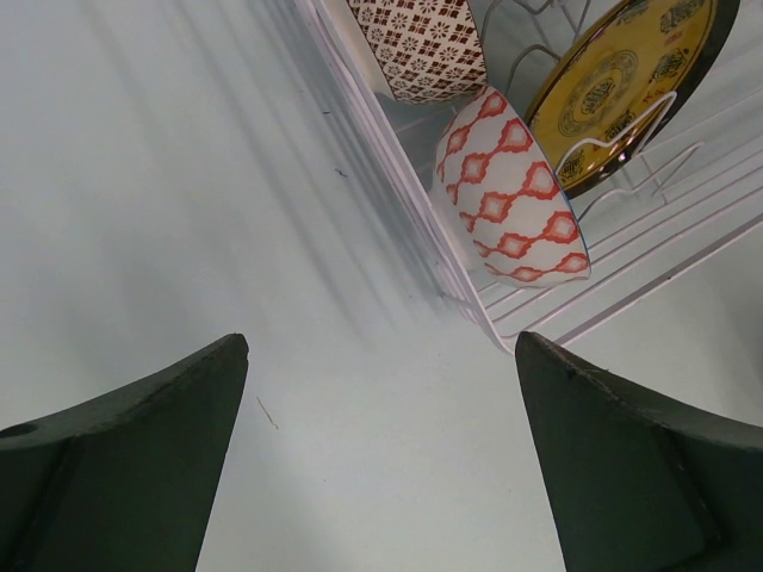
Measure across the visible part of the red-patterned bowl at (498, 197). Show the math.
True span ≈ 9.8 cm
Opposite edges: (455, 116), (545, 286)
Span in pixels = √((545 − 455)² + (286 − 116)²) = 192 px
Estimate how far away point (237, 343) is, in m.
0.144
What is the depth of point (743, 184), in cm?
37.3
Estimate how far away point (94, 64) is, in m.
0.302
